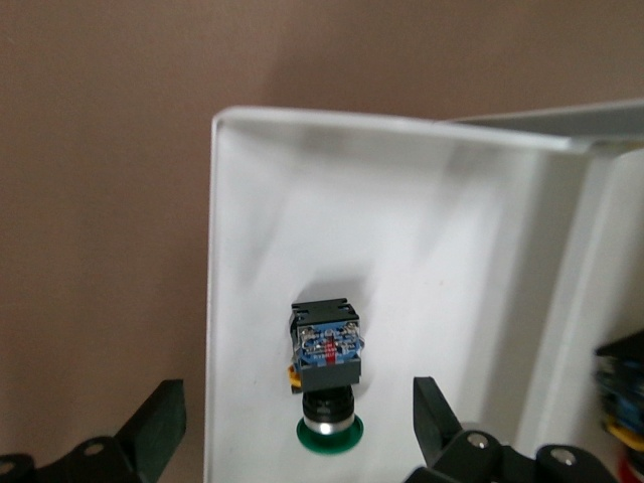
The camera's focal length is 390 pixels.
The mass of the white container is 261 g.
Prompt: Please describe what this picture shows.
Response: The picture shows a push-button switch with a green cap lying in a white compartmented container on a brown surface, with another switch partly visible at the right and black gripper fingers at the lower edge.

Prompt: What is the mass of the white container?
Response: 261 g

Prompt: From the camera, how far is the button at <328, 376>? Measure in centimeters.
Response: 19

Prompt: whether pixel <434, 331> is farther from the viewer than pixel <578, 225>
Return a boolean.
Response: true

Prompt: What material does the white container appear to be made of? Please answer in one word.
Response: Plastic

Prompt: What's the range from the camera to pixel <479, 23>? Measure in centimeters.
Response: 27

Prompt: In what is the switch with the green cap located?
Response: The switch with the green cap is in the white container.

